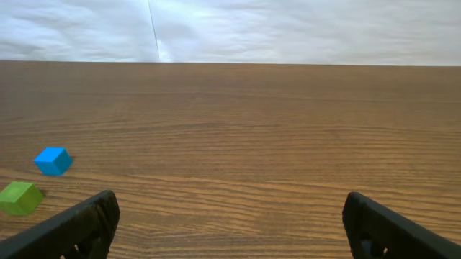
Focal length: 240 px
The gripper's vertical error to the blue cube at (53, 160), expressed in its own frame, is 10.1 cm down.
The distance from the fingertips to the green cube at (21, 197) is 27.3 cm.
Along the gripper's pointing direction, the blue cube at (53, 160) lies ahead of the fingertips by 16.9 cm.
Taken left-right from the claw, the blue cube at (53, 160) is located 22.8 cm left.
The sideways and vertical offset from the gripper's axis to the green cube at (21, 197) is 22.5 cm left and 10.7 cm down.
